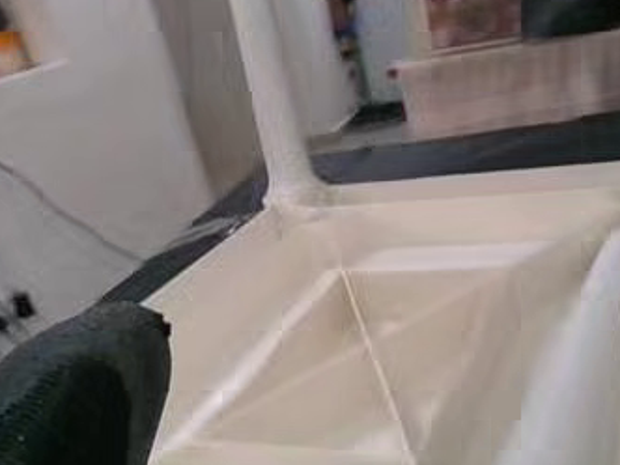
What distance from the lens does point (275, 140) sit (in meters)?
0.534

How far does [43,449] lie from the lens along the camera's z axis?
70 millimetres

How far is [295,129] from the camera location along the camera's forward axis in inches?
21.37

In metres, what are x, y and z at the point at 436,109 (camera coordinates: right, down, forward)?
(0.227, -0.220, 1.345)

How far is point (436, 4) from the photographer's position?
51.01 inches

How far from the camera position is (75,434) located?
75 mm

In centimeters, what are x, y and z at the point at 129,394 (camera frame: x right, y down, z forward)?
(-2.0, 1.8, 8.6)

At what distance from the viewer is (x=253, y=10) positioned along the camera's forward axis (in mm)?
513

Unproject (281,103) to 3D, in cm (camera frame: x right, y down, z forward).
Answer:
(-2.0, -9.0, 53.1)

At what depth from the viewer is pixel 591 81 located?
123.2 cm

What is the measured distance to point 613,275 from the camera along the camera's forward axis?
307mm

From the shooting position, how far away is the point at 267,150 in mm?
543
